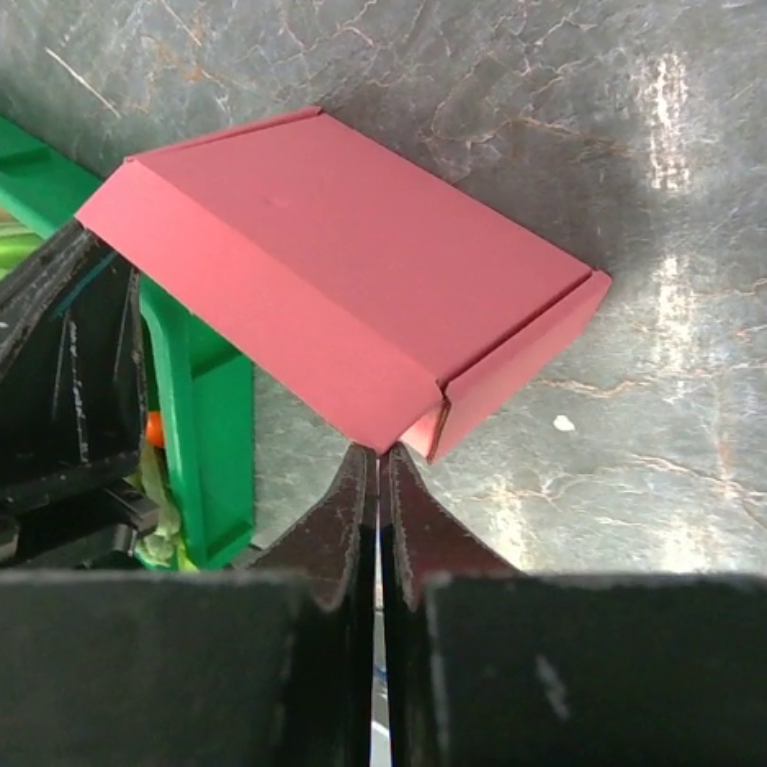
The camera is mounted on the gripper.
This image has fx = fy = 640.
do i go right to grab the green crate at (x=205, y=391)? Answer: No
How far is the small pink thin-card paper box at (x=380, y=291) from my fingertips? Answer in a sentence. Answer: Distance is 4.1 centimetres.
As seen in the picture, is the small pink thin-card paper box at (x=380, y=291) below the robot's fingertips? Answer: No.
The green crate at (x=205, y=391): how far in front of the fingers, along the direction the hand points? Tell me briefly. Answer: 11.4 centimetres in the pointing direction.
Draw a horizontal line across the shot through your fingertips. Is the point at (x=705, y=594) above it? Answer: No.
